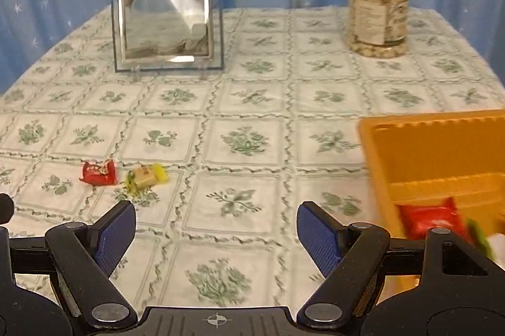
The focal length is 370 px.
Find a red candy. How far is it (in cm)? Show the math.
Pixel: (94, 174)
Edges: (82, 174), (116, 172)
Size in the image = sqrt((116 - 82)^2 + (174 - 172)^2) = 34 px
Actual size: about 3.7 cm
Distance from the camera = focal length * actual size / size in the image = 370 * 3.7 / 34 = 40.3 cm
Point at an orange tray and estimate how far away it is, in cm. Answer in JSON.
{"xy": [499, 162], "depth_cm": 30.0}
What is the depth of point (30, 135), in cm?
47.0
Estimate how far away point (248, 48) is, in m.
0.596
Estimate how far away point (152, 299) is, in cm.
26.5
